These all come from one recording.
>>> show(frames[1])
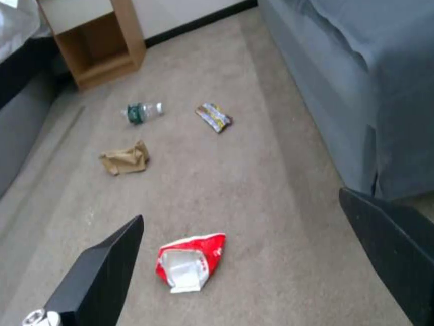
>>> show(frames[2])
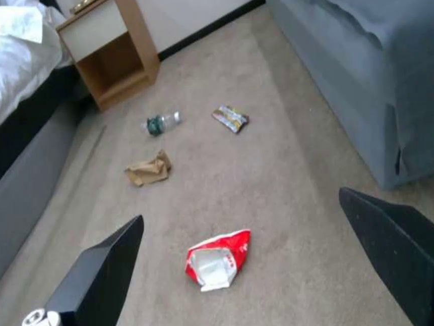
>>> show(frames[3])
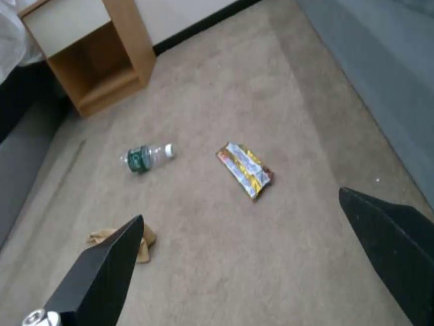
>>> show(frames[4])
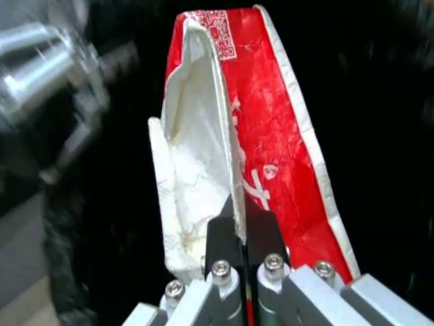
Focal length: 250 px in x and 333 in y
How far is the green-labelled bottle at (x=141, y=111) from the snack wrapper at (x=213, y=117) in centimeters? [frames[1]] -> ~33.3 cm.
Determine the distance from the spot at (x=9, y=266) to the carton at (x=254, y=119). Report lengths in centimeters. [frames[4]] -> ~71.2 cm.
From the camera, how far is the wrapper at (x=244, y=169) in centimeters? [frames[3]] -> ~63.0 cm.
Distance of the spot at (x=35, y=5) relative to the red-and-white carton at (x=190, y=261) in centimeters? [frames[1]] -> ~135.1 cm.
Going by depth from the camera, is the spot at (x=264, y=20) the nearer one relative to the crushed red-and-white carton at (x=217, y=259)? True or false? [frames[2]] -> False.
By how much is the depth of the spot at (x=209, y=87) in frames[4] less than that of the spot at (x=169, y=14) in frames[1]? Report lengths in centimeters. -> 157.6 cm.
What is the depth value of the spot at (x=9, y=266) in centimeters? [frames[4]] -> ~59.1 cm.
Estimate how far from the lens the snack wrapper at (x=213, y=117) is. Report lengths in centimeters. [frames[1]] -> ~92.2 cm.
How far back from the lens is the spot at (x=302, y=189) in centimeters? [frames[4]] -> ~12.8 cm.
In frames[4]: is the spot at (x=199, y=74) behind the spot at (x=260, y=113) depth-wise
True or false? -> False.
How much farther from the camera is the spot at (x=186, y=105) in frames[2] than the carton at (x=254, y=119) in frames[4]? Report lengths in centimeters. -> 104.9 cm.
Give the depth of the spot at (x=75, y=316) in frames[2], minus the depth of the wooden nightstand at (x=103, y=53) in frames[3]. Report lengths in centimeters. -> -139.3 cm.
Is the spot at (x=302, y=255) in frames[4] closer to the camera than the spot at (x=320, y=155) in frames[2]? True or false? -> True.
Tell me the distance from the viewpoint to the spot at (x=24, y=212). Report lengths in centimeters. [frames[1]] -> ~89.9 cm.
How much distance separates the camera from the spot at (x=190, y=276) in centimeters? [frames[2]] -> ~58.9 cm.
